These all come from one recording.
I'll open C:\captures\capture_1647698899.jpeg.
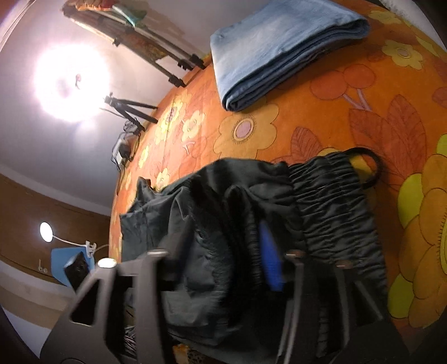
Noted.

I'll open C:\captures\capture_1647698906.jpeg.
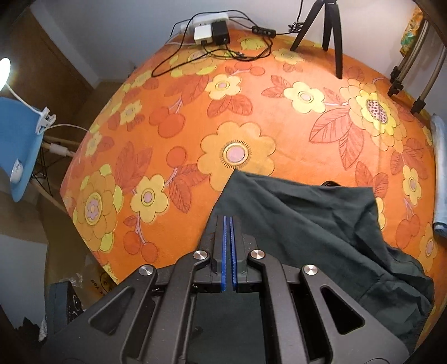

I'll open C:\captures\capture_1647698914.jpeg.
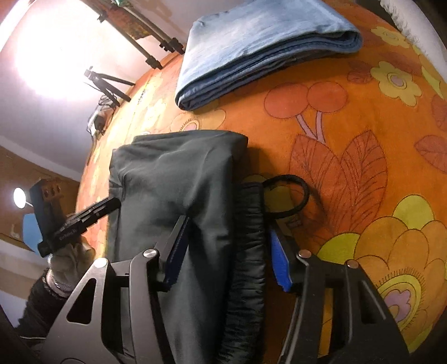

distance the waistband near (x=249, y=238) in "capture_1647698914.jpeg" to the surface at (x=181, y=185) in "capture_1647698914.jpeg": 6.7 cm.
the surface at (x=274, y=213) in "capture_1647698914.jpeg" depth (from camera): 12.2 cm.
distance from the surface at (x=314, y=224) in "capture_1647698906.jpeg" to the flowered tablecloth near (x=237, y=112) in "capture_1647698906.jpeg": 19.1 cm.
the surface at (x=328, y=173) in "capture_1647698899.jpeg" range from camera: 9.9 cm.
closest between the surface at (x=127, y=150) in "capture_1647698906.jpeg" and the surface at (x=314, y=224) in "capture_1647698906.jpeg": The surface at (x=314, y=224) in "capture_1647698906.jpeg".
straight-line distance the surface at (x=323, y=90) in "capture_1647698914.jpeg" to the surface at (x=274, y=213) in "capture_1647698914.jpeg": 12.5 cm.
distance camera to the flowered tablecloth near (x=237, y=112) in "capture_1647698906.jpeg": 25.3 cm.
